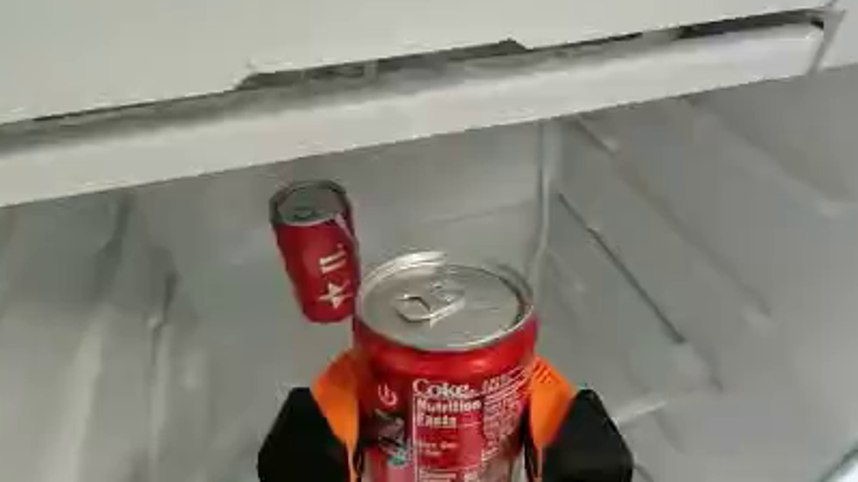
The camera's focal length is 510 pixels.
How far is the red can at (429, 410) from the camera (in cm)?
15.3
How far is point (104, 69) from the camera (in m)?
0.12
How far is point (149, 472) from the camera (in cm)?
33.6
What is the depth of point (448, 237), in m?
0.55
